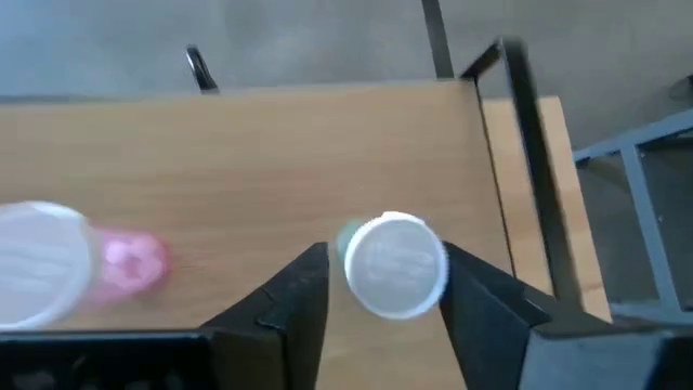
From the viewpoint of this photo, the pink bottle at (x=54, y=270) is 8 centimeters away.
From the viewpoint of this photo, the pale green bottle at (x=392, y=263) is 9 centimeters away.
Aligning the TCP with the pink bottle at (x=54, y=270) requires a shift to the left.
